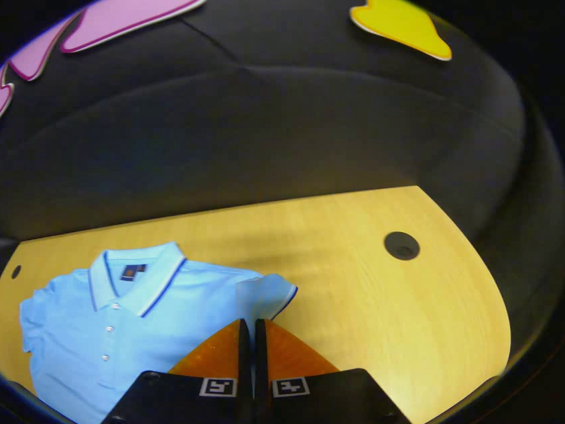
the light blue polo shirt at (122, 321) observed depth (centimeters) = 16.2
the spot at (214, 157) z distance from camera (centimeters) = 24.2
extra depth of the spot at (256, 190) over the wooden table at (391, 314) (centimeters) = 12.2
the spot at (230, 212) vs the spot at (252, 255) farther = spot at (230, 212)
